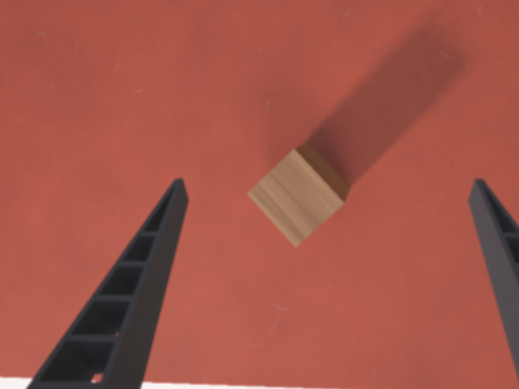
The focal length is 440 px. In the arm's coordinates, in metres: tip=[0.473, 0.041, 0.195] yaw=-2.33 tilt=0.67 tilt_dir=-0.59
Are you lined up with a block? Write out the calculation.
Block: pixel (300, 193)
Spot straight below the gripper: (354, 151)
Gap right in the picture ≈ -0.027 m
Gap up in the picture ≈ -0.021 m
Picture right, in the arm's axes = (cos(yaw), sin(yaw)) = (cos(-2.33), sin(-2.33)) = (-0.688, -0.725)
Picture up, in the arm's axes = (-sin(yaw), cos(yaw)) = (0.725, -0.688)
Move = gap right * picture right + gap up * picture up = -0.027 * (-0.688, -0.725) + (-0.021) * (0.725, -0.688) = (0.003, 0.034) m
Target = tip + move = (0.473, 0.041) + (0.003, 0.034) = (0.476, 0.075) m
Length of the move = sqrt(0.003^2 + 0.034^2) = 0.034 m
Lined up (within 0.02 m)? 0.034 >= 0.02, so no
